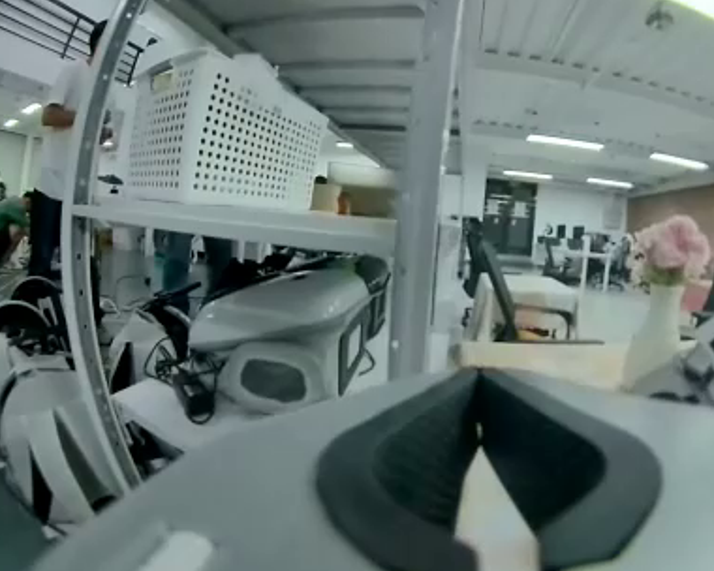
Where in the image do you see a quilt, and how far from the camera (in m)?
Quilt not found
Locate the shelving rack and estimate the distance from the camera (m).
444,89, 0.181 meters
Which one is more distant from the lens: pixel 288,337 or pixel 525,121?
Pixel 525,121
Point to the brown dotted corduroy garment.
Can't see any brown dotted corduroy garment
